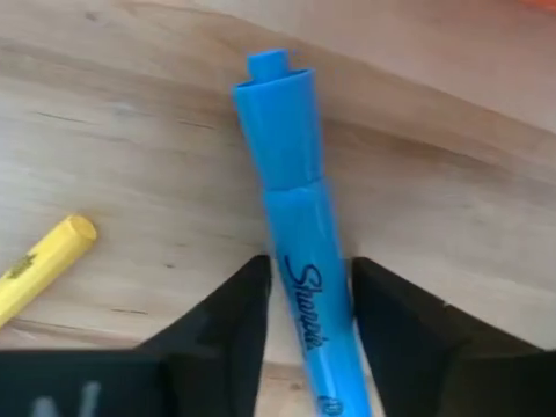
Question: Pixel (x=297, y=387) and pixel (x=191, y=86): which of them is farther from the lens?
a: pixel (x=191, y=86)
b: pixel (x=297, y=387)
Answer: b: pixel (x=297, y=387)

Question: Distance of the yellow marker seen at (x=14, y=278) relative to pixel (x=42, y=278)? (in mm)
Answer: 6 mm

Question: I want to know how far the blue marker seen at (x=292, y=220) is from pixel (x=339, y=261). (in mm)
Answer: 17 mm

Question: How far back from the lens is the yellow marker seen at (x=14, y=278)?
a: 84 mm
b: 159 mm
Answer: a: 84 mm

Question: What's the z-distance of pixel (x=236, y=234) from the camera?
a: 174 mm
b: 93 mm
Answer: b: 93 mm

